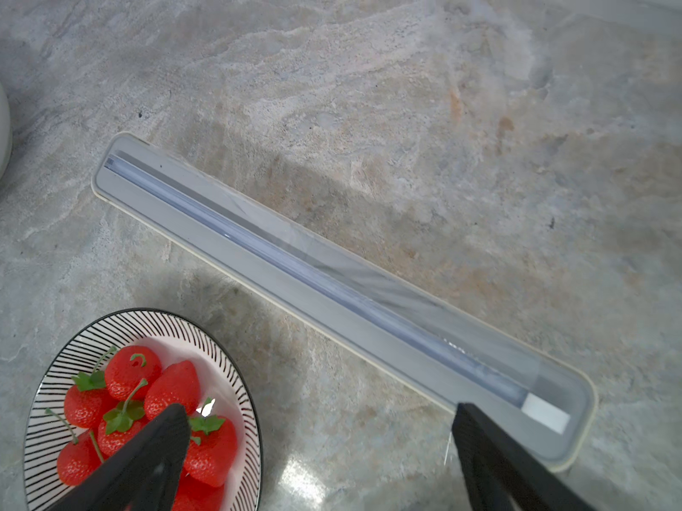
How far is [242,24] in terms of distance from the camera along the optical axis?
11.28 inches

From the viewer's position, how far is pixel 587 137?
0.238m

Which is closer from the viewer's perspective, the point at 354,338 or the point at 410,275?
the point at 354,338

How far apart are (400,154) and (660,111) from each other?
197 mm

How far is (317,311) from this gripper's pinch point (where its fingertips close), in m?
0.094

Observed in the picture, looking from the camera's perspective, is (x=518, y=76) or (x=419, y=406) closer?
(x=419, y=406)

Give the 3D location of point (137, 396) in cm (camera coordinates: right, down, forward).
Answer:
(-16.0, 10.3, 21.6)

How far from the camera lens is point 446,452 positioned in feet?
0.724

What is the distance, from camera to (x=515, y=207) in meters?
0.238

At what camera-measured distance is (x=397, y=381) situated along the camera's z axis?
0.756 feet

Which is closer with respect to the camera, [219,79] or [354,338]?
[354,338]

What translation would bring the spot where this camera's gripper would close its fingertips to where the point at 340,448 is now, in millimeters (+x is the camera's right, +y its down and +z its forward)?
(3, 93, 134)

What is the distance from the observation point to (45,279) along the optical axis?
0.278m

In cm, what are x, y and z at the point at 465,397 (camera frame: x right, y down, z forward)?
(7.2, 7.8, 17.2)

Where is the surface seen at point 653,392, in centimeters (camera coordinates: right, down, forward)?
(21.8, 9.0, 21.3)

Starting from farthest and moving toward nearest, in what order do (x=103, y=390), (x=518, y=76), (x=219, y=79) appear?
(x=219, y=79) → (x=518, y=76) → (x=103, y=390)

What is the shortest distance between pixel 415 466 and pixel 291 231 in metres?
0.191

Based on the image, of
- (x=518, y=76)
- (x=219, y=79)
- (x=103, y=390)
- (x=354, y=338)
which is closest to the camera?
(x=354, y=338)

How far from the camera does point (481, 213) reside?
24.0cm

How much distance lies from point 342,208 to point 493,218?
0.406ft

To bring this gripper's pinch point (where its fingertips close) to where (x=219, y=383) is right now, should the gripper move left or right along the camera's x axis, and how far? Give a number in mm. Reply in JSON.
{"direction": "left", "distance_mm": 98}

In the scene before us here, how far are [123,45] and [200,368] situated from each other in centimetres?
33.3

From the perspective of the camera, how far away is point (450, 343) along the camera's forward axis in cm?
17.4

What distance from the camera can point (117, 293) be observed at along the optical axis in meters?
0.266

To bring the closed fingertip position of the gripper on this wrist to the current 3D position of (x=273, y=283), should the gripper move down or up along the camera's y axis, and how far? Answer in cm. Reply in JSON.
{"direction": "up", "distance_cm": 3.3}

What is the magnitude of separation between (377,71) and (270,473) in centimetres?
33.7

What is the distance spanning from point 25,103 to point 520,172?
1.704 feet
